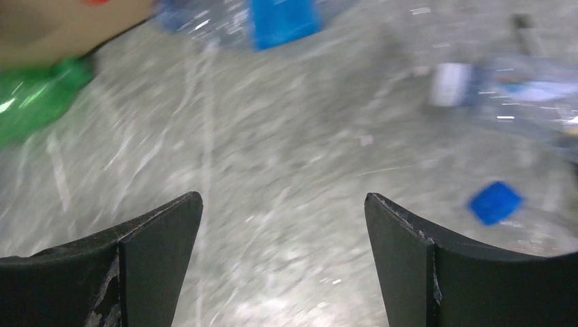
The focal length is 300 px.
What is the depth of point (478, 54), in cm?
24.0
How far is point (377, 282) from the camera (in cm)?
24.4
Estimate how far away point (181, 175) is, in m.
0.302
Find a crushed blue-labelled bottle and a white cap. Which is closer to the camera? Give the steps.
Crushed blue-labelled bottle: pixel (260, 24), depth ~ 26.5 cm
White cap: pixel (452, 76), depth ~ 21.3 cm
Comparison: 21.3 < 26.5
Closer to the camera: white cap
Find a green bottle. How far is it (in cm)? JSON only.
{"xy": [39, 90], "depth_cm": 31.7}
